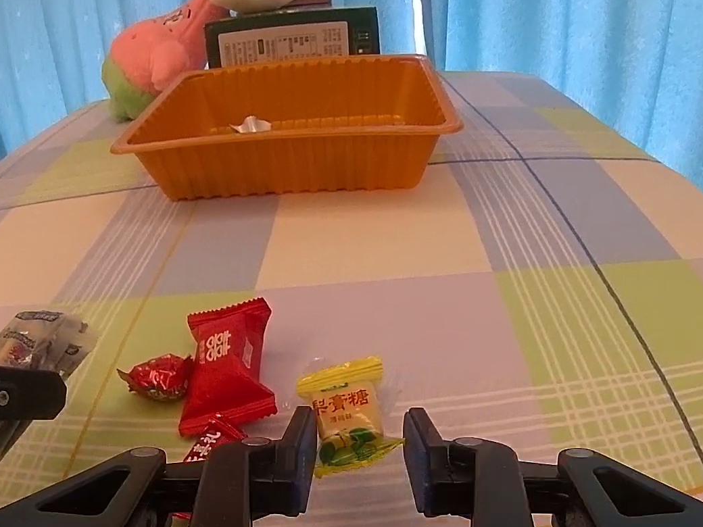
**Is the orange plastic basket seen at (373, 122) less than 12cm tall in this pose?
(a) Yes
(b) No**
(a)

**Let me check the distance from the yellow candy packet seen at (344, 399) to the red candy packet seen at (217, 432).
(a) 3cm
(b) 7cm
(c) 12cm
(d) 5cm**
(b)

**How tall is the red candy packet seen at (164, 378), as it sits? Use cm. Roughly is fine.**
2cm

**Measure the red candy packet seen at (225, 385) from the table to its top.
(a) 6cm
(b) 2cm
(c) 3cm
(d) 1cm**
(c)

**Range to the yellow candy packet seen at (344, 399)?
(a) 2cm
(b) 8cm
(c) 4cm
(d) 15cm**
(d)

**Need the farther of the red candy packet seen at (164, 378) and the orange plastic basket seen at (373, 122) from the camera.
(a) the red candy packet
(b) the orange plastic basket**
(b)

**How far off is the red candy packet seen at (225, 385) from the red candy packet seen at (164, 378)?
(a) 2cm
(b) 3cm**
(b)

